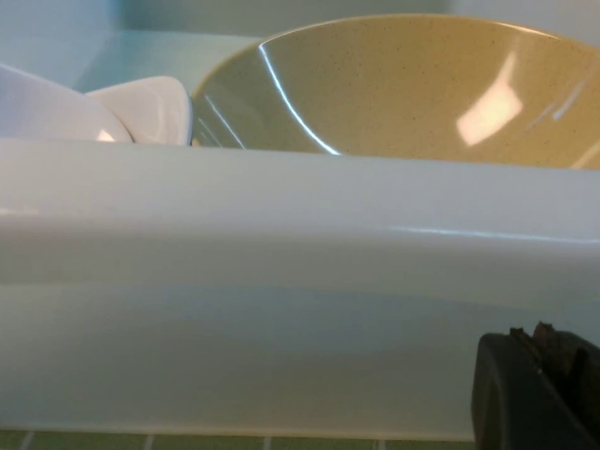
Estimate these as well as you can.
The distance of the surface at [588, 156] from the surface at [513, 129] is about 53 mm.
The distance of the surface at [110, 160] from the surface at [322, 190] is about 51 mm.
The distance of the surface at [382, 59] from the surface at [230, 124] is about 116 mm.
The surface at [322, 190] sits 136 mm from the camera.
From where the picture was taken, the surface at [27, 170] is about 136 mm away.
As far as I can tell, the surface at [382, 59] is 364 mm from the camera.
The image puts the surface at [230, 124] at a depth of 314 mm.
